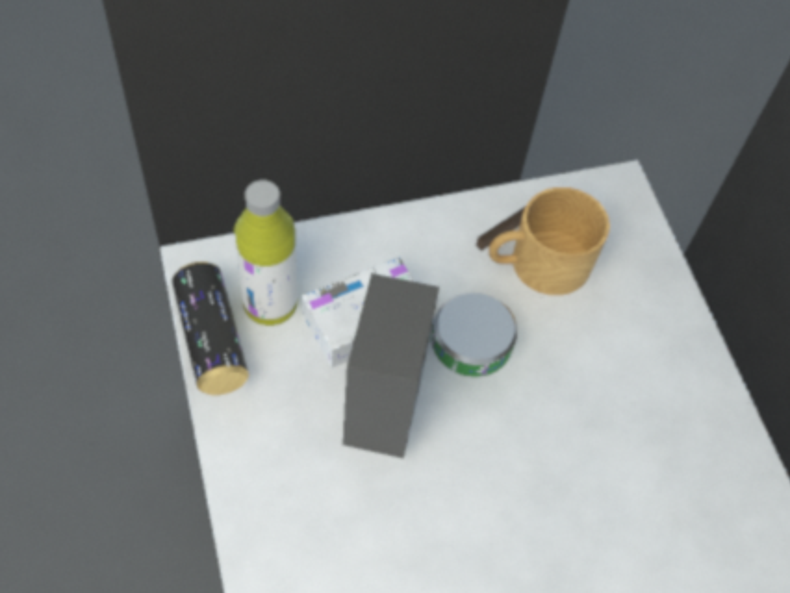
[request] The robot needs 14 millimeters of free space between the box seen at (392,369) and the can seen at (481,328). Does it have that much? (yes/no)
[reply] Yes.
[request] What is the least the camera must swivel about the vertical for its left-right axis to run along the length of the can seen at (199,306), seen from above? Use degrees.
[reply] 73°.
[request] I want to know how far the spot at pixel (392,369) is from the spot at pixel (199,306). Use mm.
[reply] 249 millimeters.
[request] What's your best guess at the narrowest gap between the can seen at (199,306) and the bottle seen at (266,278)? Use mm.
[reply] 14 millimeters.
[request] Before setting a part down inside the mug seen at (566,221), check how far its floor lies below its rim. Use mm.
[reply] 72 millimeters.
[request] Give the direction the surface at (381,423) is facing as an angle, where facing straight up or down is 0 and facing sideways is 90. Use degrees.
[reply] 90°.
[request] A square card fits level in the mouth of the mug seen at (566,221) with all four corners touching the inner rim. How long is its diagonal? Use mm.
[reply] 81 millimeters.
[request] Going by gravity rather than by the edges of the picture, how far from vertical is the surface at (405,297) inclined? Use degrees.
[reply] 90°.
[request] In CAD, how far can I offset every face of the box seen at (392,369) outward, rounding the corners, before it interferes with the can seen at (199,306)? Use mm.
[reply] 105 millimeters.
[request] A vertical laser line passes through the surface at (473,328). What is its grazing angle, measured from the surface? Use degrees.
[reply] 90°.
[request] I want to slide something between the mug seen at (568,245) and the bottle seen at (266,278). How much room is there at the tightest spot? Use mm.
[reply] 203 millimeters.
